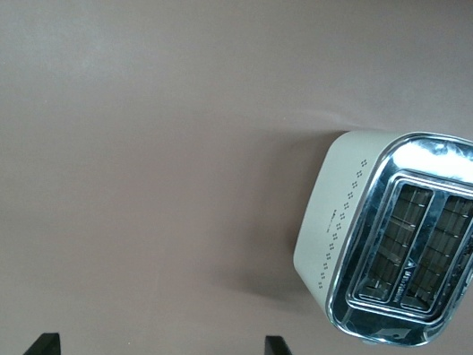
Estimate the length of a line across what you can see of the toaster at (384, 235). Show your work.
Real size ≈ 25.1 cm
Endpoints: (381, 343), (387, 133)
Size in pixels = √((387 − 381)² + (343 − 133)²) = 210 px
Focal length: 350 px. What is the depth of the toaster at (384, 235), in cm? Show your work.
Depth = focal length × real size ÷ size in pixels = 350 × 25.1 ÷ 210 = 41.8 cm
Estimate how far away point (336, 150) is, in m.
0.488
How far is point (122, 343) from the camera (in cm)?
63.2
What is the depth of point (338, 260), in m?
0.402
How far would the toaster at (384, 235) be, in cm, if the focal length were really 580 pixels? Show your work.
Depth = focal length × real size ÷ size in pixels = 580 × 25.1 ÷ 210 = 69.3 cm
